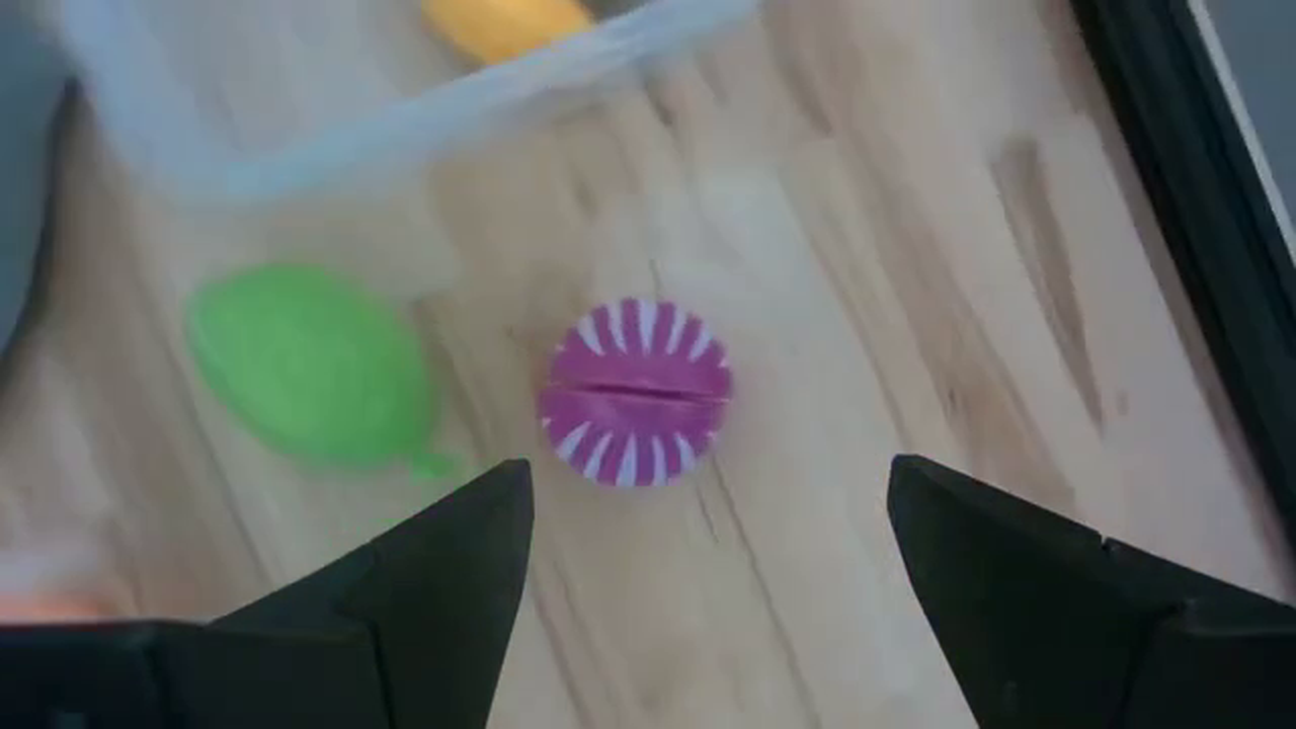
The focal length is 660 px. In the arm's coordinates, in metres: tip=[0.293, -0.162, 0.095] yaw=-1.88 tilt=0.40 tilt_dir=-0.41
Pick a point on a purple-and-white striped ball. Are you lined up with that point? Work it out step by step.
Purple-and-white striped ball: pixel (636, 393)
Spot straight below the gripper: (678, 446)
Offset right in the image ≈ -0.012 m
Offset up in the image ≈ 0.014 m
Image right, in the arm's axes = (cos(yaw), sin(yaw)) = (cos(-1.88), sin(-1.88)) = (-0.304, -0.953)
Image up, in the arm's axes = (-sin(yaw), cos(yaw)) = (0.953, -0.304)
Move = offset right * image right + offset up * image up = -0.012 * (-0.304, -0.953) + 0.014 * (0.953, -0.304) = (0.017, 0.007) m
Goal = tip + move = (0.293, -0.162) + (0.017, 0.007) = (0.310, -0.155) m
Length of the move = sqrt(0.017^2 + 0.007^2) = 0.018 m
Lined up (within 0.02 m)? 0.018 < 0.02, so yes
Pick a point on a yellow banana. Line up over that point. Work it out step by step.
Yellow banana: pixel (497, 41)
Spot straight below the gripper: (678, 446)
Offset right in the image ≈ -0.052 m
Offset up in the image ≈ 0.115 m
Image right, in the arm's axes = (cos(yaw), sin(yaw)) = (cos(-1.88), sin(-1.88)) = (-0.304, -0.953)
Image up, in the arm's axes = (-sin(yaw), cos(yaw)) = (0.953, -0.304)
Move = offset right * image right + offset up * image up = -0.052 * (-0.304, -0.953) + 0.115 * (0.953, -0.304) = (0.125, 0.015) m
Goal = tip + move = (0.293, -0.162) + (0.125, 0.015) = (0.418, -0.147) m
Length of the move = sqrt(0.125^2 + 0.015^2) = 0.126 m
Lined up before the move (within 0.02 m)? 0.126 >= 0.02, so no
